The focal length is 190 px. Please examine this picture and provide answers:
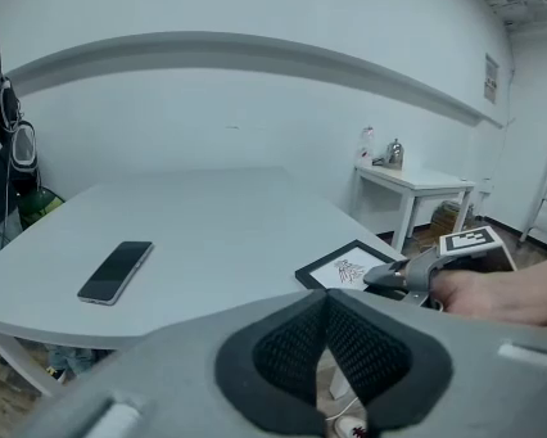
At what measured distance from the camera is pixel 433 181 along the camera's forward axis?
0.884 metres

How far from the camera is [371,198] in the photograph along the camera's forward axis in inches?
56.89

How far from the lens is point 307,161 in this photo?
1.260m

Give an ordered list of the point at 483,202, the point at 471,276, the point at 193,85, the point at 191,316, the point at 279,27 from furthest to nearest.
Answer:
the point at 483,202 > the point at 193,85 > the point at 279,27 > the point at 191,316 > the point at 471,276

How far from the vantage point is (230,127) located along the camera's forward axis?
110.9 centimetres

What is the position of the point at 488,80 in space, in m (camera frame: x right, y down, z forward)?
(2.220, -1.502, 0.940)

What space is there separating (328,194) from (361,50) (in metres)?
1.013

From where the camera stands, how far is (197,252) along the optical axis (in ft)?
1.277

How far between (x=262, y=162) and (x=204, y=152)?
358 mm

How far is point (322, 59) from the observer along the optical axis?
97.5cm

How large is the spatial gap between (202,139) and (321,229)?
981 millimetres

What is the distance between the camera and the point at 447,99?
1095 mm

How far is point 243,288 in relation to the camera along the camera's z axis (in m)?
0.306

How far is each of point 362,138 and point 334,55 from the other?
60.8cm

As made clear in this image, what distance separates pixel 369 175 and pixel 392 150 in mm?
297

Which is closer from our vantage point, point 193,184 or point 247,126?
point 193,184

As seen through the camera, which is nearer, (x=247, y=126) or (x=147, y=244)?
(x=147, y=244)

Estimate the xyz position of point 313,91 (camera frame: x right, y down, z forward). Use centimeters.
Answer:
(22.3, -81.1, 106.7)

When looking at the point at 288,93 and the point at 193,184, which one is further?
the point at 288,93

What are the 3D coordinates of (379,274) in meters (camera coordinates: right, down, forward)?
(0.136, 0.077, 0.227)

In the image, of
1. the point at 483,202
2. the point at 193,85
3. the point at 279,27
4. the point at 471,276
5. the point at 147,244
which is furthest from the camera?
the point at 483,202

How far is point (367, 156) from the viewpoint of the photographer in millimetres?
1272

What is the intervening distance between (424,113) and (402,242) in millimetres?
1213
